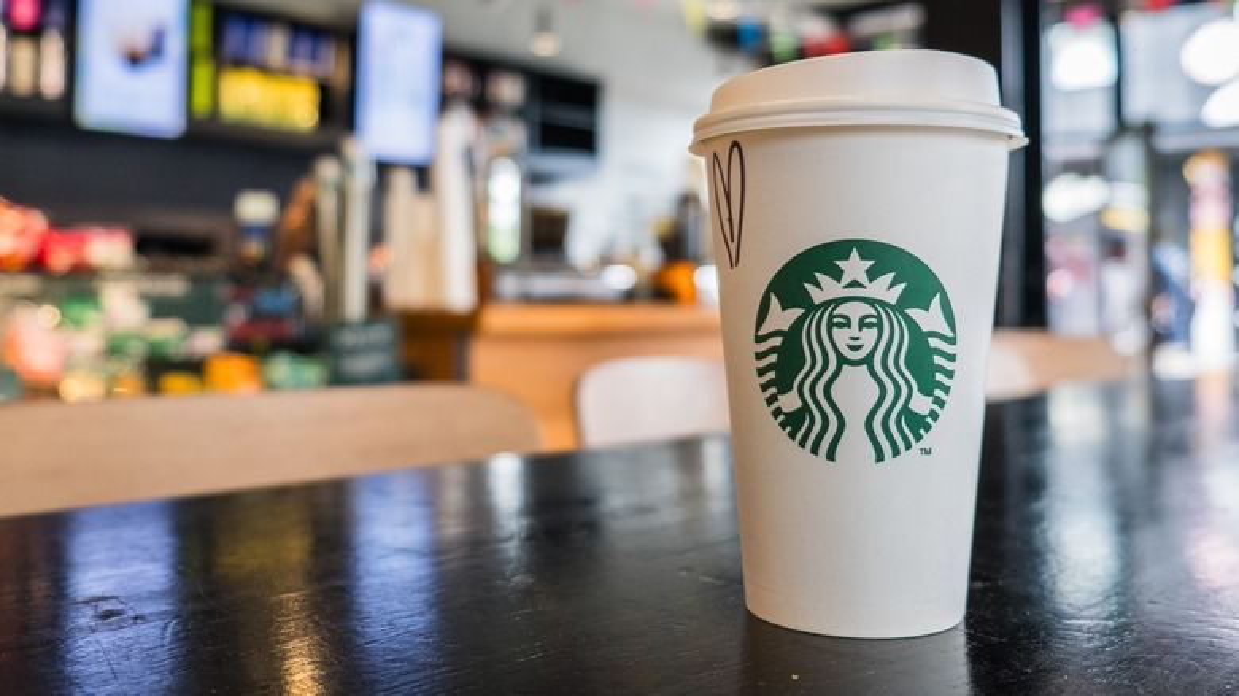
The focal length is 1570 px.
- Camera-to-white plastic lid @ (861, 94) range? Round it.
- 43 centimeters
- What's the z-distance of the paper coffee cup @ (858, 328) from the camera? Round it.
- 44 centimeters
- How far does the lid rim @ (861, 116) lie from the point of view of this shot? Round it.
- 43 centimeters
- At what distance from the camera does pixel (971, 277) appear? Round it.
- 45 centimeters
- camera to pixel (888, 240) distance pls
Round it.
- 44 centimeters
- Can you estimate how far the paper coffee cup @ (858, 328) is from the white plastic lid @ (861, 94)? Round it.
- 6 centimeters
